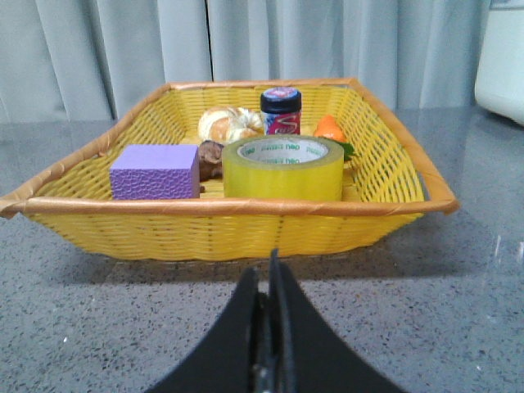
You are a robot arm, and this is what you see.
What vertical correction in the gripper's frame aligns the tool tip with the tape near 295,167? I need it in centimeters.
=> 2.6 cm down
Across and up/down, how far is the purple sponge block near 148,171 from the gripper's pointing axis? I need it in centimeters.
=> 8.7 cm to the left, 2.4 cm down
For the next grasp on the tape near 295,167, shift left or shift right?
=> right
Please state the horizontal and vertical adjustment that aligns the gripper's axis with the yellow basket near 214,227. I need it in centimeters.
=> 3.4 cm to the left, 4.7 cm down
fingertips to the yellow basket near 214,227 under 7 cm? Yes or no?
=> no
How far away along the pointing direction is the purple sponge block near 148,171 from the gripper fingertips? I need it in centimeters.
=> 18.7 cm
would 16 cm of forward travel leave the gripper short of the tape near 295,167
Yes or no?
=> yes
